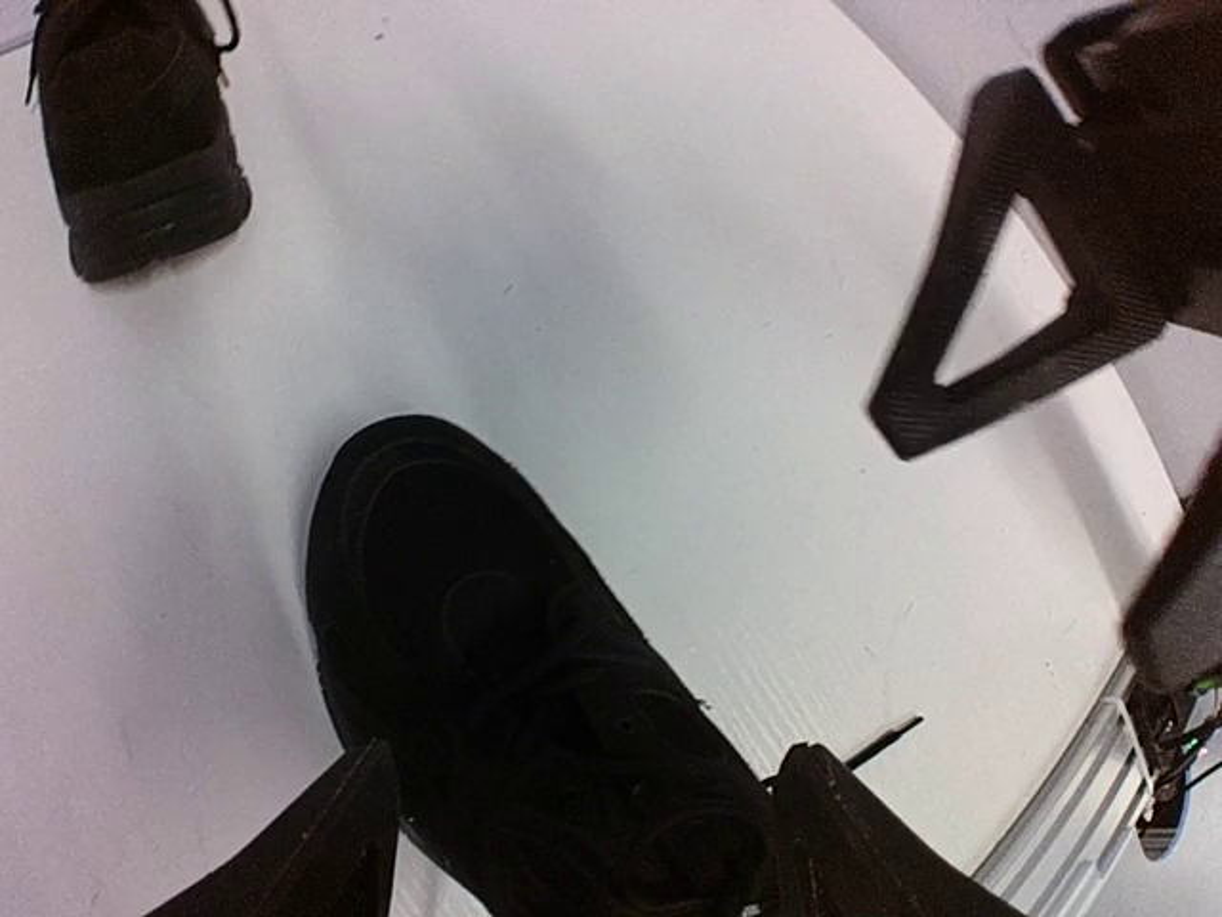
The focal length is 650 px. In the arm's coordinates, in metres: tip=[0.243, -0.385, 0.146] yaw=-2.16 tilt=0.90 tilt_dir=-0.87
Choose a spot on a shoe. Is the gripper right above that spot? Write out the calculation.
Shoe: pixel (518, 690)
Where the gripper would land: (507, 751)
Offset right in the image ≈ 0.002 m
Offset up in the image ≈ 0.016 m
Image right, in the arm's axes = (cos(yaw), sin(yaw)) = (cos(-2.16), sin(-2.16)) = (-0.556, -0.831)
Image up, in the arm's axes = (-sin(yaw), cos(yaw)) = (0.831, -0.556)
Move = offset right × image right + offset up × image up = 0.002 × (-0.556, -0.831) + 0.016 × (0.831, -0.556) = (0.012, -0.011) m
Goal = tip + move = (0.243, -0.385) + (0.012, -0.011) = (0.255, -0.396) m
Length of the move = √(0.012² + (-0.011)²) = 0.016 m
Lined up (within 0.02 m)? 0.016 < 0.02, so yes
